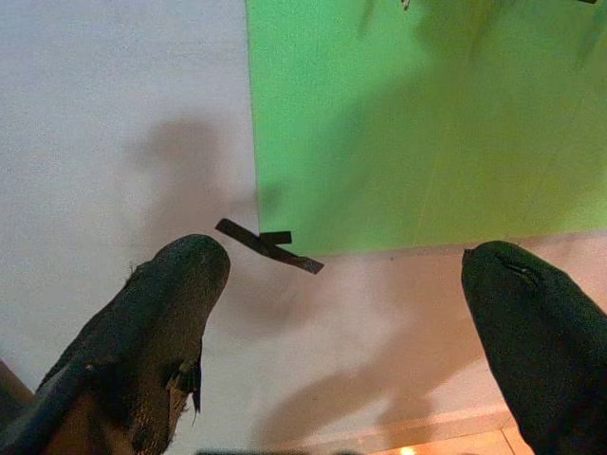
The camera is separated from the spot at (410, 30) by 11 inches.
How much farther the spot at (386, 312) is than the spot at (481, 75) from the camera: 8 inches.
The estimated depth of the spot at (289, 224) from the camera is 15 inches.
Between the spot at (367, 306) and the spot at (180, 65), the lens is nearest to the spot at (180, 65).
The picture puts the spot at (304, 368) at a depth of 23 inches.
